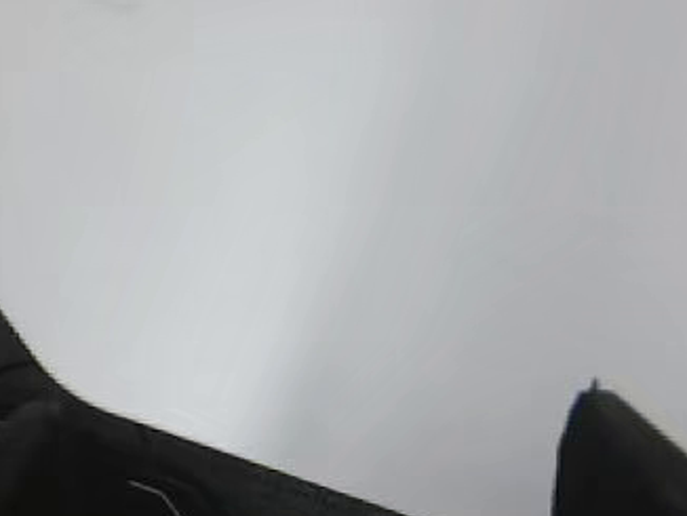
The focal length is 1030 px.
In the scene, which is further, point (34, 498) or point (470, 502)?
point (470, 502)

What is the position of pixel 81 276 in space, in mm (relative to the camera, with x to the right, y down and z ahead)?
(-75, 5, 294)

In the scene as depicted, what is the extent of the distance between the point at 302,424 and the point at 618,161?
11.9 cm

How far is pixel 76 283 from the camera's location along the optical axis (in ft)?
0.964

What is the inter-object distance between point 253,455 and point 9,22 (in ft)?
0.477

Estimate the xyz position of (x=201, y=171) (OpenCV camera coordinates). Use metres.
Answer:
(-0.041, -0.025, 0.299)

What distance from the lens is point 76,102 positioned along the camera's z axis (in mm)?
301

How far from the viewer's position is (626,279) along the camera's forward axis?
0.297m

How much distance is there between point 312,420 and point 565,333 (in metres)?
0.076

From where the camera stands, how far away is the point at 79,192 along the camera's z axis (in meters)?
0.298

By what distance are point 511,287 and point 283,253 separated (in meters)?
0.066

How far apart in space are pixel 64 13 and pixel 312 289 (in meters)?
0.110

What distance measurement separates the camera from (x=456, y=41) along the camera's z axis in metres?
0.305

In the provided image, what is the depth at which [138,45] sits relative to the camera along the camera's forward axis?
30.4cm

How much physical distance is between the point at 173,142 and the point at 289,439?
3.62 inches

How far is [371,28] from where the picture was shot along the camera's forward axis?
305mm

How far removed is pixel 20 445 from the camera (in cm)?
10.4

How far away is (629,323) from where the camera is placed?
29.6cm

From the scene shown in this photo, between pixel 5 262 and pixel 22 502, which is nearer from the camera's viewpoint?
pixel 22 502

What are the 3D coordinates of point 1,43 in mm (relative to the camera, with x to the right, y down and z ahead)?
(-100, -63, 303)
